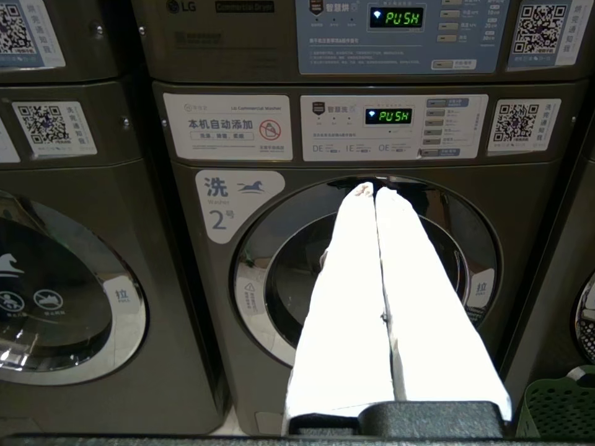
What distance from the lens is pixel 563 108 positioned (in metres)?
0.594

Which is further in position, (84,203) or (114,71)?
(84,203)

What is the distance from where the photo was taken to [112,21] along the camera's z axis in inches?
24.02

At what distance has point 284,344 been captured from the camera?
35.34 inches

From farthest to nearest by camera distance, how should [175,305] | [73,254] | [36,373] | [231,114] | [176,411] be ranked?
[176,411], [36,373], [175,305], [73,254], [231,114]

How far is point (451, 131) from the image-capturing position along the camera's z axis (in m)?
0.612

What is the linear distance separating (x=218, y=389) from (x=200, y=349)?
0.622ft

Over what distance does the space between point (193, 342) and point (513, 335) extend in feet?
2.498

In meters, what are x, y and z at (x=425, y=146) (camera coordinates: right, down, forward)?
(0.202, -0.121, 0.627)

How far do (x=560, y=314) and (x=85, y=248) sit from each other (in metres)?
0.969

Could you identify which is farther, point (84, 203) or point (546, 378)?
point (546, 378)

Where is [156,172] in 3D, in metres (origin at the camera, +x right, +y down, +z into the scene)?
(-0.248, -0.090, 0.750)

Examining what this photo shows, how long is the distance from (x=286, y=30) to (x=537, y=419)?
1072 millimetres

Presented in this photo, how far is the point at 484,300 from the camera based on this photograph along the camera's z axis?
82.0cm

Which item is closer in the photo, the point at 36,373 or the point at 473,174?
the point at 473,174

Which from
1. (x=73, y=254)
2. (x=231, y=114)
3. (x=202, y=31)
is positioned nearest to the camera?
(x=202, y=31)

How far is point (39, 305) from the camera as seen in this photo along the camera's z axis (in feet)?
2.958

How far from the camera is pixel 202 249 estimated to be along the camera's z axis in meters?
0.790

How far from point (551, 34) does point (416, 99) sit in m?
0.203

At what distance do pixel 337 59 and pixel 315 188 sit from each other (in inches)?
8.29

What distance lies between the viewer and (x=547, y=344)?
86.8 cm

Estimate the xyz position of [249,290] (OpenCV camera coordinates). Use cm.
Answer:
(-9.4, 13.6, 82.8)

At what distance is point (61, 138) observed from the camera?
0.675 m
